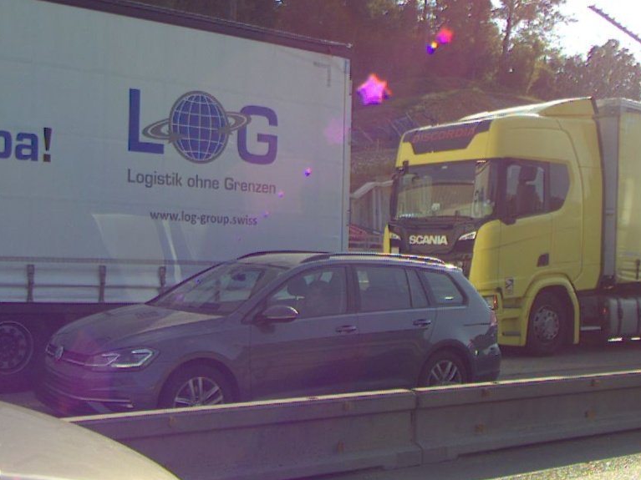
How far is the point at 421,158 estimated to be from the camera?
43.9 feet

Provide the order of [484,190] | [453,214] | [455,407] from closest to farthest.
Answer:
[455,407] < [453,214] < [484,190]

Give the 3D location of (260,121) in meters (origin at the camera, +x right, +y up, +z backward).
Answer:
(-0.72, 1.34, -9.70)

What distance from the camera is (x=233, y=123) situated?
31.1 feet

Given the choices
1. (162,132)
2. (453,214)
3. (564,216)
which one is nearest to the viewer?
(162,132)

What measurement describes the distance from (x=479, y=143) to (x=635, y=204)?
11.7 ft

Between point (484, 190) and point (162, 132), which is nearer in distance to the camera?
point (162, 132)

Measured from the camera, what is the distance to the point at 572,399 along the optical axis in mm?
7304

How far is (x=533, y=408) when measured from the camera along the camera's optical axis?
6.98m

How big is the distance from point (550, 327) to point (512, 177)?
255cm

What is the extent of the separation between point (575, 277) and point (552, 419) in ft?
23.2

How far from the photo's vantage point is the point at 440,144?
520 inches

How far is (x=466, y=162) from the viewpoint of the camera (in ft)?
48.3

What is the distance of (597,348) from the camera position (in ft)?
45.0

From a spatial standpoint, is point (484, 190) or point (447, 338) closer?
point (447, 338)

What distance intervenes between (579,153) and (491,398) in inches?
317

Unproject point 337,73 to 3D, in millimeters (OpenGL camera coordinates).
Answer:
(184, 1999, -10412)

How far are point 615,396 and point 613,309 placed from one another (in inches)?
279

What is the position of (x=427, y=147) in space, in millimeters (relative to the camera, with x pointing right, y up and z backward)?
(1674, 1424, -13469)

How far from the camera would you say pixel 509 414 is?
675cm

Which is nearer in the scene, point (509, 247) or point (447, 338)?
point (447, 338)

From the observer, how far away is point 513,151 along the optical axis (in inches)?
507

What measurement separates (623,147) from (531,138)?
224 cm
